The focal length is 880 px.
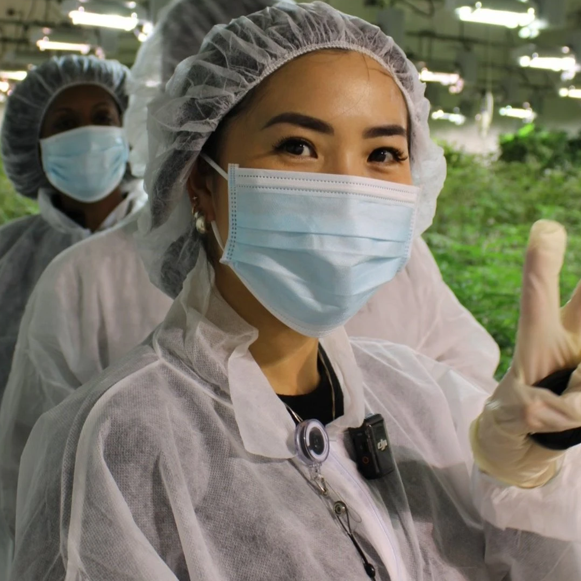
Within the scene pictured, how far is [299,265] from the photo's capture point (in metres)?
1.06

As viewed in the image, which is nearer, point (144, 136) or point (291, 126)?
point (291, 126)

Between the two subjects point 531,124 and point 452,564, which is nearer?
point 452,564

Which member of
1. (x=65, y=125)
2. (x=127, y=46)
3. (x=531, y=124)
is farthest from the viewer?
(x=127, y=46)

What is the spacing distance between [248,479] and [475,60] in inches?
430

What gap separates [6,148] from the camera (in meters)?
2.43

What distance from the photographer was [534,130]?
10.5m

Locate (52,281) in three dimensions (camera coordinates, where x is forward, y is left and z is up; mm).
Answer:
(1740, 474, 18)

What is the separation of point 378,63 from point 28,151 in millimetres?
1612

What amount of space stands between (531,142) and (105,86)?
7.95 metres

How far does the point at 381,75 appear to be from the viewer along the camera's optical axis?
1.06 m

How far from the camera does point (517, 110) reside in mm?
13685

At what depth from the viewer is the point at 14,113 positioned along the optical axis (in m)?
2.38

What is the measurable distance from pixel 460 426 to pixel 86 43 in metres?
7.13

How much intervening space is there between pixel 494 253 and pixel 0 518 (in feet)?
8.50

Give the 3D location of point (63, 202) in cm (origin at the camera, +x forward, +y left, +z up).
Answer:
(241, 63, 24)

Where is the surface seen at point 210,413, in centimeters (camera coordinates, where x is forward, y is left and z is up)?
(96, 9, -13)

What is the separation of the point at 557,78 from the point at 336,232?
15458 mm

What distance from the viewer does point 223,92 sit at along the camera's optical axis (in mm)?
1057

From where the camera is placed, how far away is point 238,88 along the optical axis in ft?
3.46

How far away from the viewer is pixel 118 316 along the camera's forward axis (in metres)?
1.72

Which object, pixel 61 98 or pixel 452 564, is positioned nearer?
pixel 452 564

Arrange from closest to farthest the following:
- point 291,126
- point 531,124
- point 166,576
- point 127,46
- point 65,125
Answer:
point 166,576 → point 291,126 → point 65,125 → point 531,124 → point 127,46
